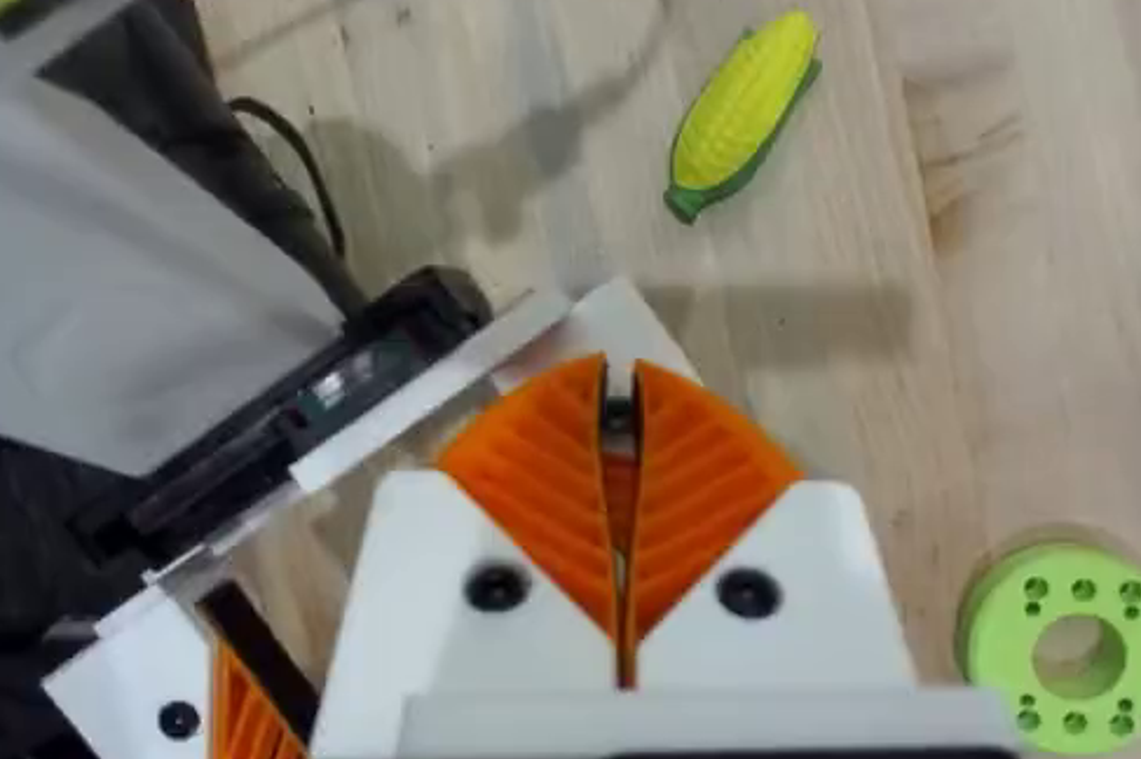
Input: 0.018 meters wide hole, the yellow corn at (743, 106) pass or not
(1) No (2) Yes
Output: (1)
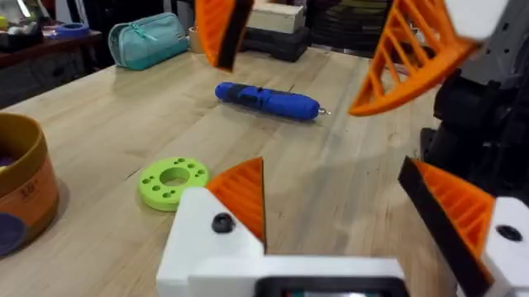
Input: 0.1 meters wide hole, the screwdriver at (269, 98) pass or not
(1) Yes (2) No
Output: (1)
